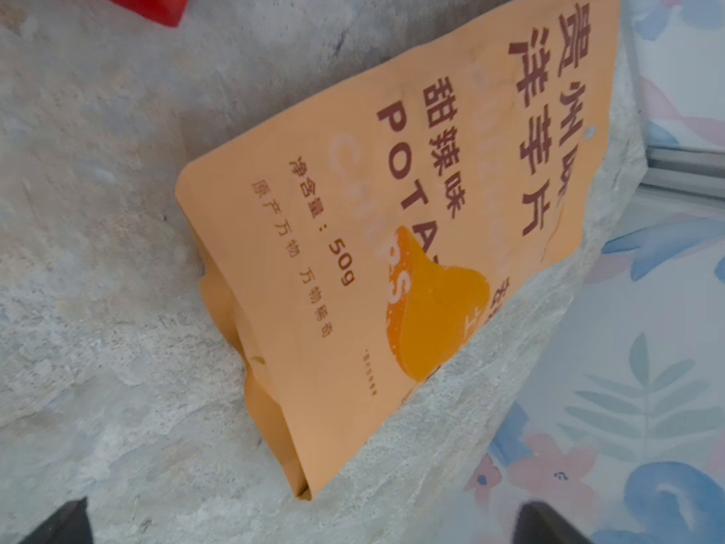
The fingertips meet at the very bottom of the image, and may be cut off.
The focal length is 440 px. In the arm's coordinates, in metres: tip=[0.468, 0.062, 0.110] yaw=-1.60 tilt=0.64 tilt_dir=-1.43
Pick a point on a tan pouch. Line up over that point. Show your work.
Tan pouch: pixel (396, 262)
Where the gripper would land: (168, 341)
Error right in the image ≈ 0.077 m
Error up in the image ≈ 0.024 m
Image right, in the arm's axes = (cos(yaw), sin(yaw)) = (cos(-1.60), sin(-1.60)) = (-0.029, -1.000)
Image up, in the arm's axes = (-sin(yaw), cos(yaw)) = (1.000, -0.029)
Move = error right × image right + error up × image up = 0.077 × (-0.029, -1.000) + 0.024 × (1.000, -0.029) = (0.022, -0.078) m
Goal = tip + move = (0.468, 0.062) + (0.022, -0.078) = (0.490, -0.016) m
Length of the move = √(0.022² + (-0.078)²) = 0.081 m
Lined up already (within 0.02 m)? 0.081 ≥ 0.02, so no
